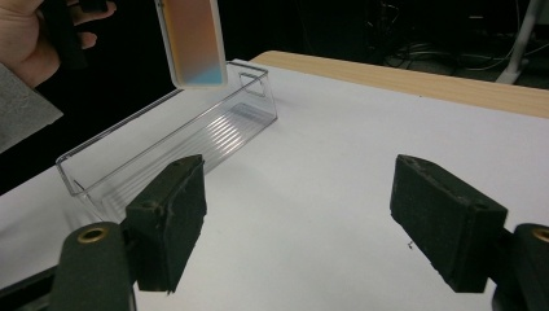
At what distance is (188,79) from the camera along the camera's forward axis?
1.128 feet

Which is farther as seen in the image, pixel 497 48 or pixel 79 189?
pixel 497 48

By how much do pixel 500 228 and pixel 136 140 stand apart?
47.0 centimetres

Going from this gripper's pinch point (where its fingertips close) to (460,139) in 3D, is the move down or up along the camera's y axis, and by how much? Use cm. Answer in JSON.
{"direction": "up", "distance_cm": 2.3}

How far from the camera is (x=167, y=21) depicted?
0.32 m

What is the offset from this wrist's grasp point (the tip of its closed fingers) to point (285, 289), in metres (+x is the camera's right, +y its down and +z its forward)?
(0.000, 0.099, 0.108)

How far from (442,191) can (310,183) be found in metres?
0.23

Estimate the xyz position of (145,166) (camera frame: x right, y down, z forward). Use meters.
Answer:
(-0.178, 0.016, 0.389)

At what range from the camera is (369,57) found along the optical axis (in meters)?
1.65

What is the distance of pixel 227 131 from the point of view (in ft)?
1.33

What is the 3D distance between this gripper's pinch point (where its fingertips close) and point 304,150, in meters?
0.23

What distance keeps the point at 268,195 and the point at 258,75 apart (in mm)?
165

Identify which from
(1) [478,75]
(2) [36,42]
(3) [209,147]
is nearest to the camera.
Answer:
(2) [36,42]

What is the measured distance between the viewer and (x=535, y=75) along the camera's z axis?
4.425ft

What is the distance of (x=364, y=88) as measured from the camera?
1.358ft

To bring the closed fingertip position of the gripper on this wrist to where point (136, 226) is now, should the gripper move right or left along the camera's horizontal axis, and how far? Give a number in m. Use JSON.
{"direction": "left", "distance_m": 0.041}

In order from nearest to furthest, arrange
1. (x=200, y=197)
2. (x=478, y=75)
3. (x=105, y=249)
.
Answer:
(x=105, y=249), (x=200, y=197), (x=478, y=75)

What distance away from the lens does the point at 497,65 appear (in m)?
1.46

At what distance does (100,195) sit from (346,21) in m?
1.45

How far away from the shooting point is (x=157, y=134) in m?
0.45

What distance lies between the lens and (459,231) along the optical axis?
2.64 inches

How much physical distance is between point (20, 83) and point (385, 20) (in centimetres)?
184.6

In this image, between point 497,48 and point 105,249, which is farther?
point 497,48

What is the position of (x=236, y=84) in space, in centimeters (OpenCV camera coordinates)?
(-6.0, -11.2, 45.2)

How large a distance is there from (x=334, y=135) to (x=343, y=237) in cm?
14.3

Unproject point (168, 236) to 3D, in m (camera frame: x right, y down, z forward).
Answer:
(-0.026, 0.020, 0.070)
